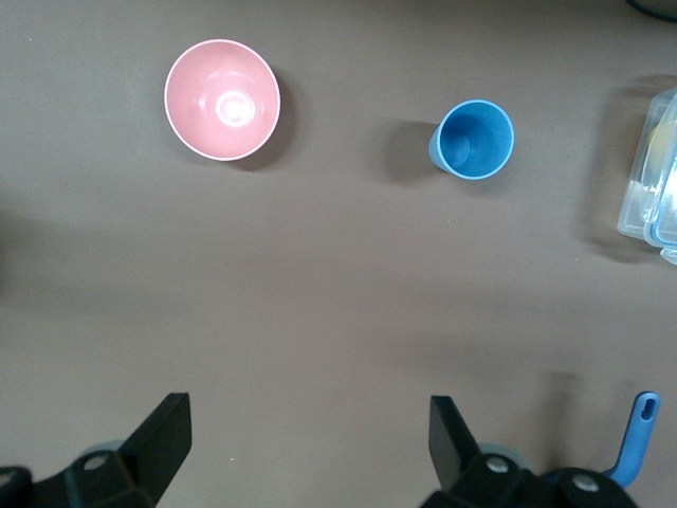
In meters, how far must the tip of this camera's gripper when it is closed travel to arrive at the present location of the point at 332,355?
0.432

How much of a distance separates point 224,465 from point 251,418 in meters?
0.089

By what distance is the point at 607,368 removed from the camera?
0.594 m

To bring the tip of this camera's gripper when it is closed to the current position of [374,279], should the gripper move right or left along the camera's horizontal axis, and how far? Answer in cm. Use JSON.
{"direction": "right", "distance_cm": 5.8}

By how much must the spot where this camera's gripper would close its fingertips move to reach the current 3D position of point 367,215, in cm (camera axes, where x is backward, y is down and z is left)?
(-39.0, -11.4, -4.6)

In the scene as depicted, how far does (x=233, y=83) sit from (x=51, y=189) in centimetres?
28.7

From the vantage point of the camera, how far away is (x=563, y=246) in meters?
0.564

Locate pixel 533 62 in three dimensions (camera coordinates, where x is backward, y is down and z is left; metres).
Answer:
(-0.523, -0.249, -0.248)

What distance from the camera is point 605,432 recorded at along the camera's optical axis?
61.2 centimetres

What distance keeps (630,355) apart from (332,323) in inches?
17.22

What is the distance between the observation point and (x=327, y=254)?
56.3 centimetres

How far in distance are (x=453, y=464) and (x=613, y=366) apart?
0.607 m

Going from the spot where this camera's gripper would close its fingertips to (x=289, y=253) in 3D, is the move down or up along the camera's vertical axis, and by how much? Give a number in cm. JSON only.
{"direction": "up", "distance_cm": 6.3}

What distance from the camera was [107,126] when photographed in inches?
20.95

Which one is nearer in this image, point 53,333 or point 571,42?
point 571,42

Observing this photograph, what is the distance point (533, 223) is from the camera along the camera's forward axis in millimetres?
558

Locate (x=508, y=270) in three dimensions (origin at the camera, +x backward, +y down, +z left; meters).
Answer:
(-0.569, 0.020, -0.233)

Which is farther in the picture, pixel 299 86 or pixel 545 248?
pixel 545 248

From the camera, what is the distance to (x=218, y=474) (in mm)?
620

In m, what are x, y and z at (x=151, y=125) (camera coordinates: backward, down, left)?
(-0.533, -0.171, 0.248)

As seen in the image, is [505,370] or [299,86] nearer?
[299,86]

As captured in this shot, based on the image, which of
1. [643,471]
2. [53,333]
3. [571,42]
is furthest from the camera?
[643,471]

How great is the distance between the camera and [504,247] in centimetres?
56.3

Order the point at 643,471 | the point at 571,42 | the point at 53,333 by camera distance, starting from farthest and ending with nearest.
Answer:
1. the point at 643,471
2. the point at 53,333
3. the point at 571,42

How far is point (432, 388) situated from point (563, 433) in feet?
0.706

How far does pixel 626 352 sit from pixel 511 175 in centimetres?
31.5

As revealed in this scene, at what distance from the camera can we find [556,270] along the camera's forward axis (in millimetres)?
569
